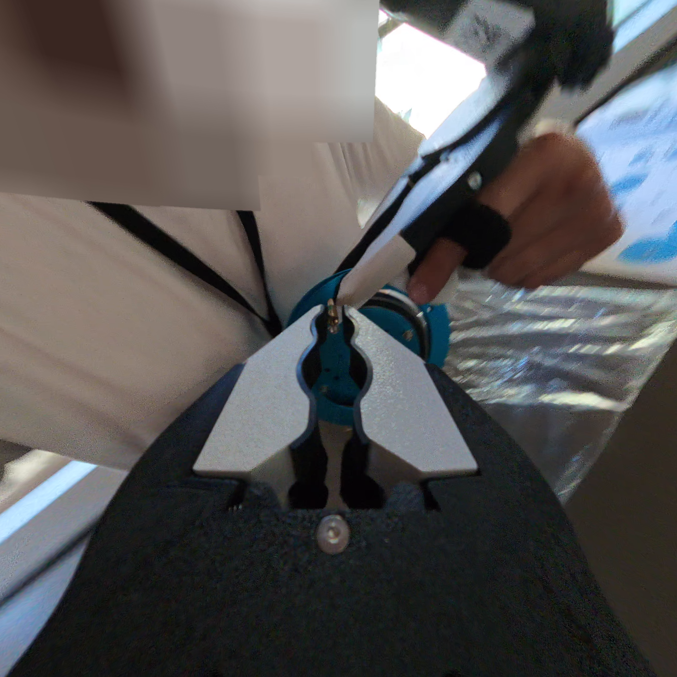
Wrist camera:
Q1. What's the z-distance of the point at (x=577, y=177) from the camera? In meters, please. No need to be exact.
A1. 0.14

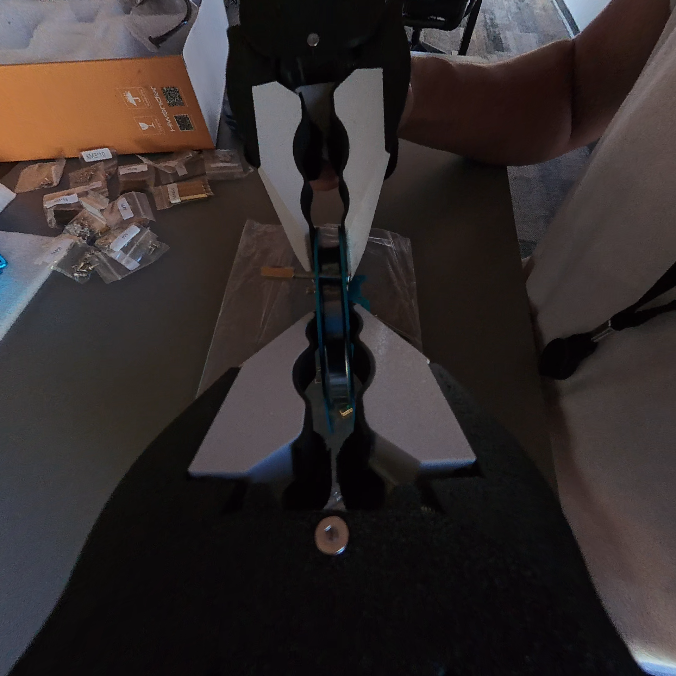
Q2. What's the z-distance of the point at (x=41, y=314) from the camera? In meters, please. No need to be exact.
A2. 0.24

